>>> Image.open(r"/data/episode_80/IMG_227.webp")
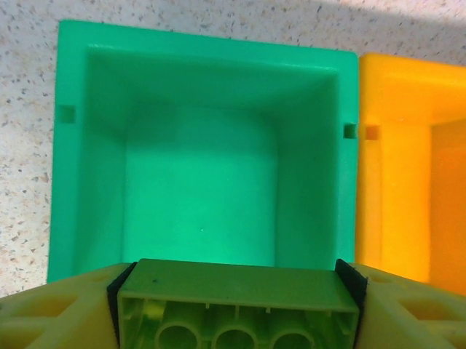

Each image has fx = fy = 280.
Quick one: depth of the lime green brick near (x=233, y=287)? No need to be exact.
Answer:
Estimated at 8 centimetres.
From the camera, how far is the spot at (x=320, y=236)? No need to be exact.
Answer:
The depth is 14 centimetres.
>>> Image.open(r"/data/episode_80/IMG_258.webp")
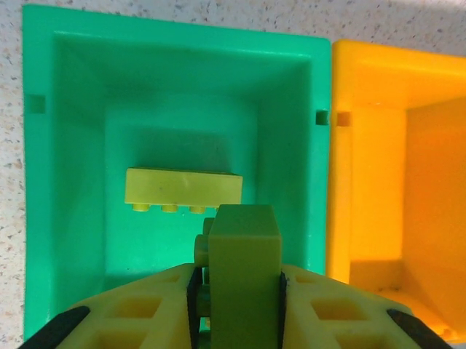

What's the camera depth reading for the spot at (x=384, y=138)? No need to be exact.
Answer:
Roughly 22 centimetres from the viewpoint.
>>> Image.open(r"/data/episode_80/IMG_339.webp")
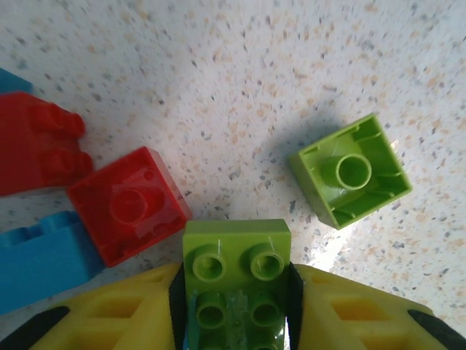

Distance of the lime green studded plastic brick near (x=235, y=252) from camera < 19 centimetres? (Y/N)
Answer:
Y.
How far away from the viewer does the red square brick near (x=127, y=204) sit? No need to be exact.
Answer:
It's roughly 10 centimetres from the lens.
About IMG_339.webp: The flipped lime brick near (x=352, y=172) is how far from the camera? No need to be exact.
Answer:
Roughly 11 centimetres from the viewpoint.
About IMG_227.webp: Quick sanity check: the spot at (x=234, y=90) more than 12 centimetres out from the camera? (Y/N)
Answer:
Y.
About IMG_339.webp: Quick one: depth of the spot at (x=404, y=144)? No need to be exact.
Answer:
Approximately 13 centimetres.
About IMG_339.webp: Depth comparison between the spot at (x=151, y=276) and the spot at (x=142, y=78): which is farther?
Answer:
The spot at (x=142, y=78), it's more distant.
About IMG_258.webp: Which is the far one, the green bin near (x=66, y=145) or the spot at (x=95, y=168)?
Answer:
The spot at (x=95, y=168), I'd say.
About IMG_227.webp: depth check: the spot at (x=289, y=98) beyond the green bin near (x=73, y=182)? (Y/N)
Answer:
Y.
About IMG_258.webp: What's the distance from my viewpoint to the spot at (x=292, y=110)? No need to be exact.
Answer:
Roughly 14 centimetres.
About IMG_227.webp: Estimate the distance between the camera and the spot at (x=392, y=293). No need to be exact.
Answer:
That's 7 centimetres.
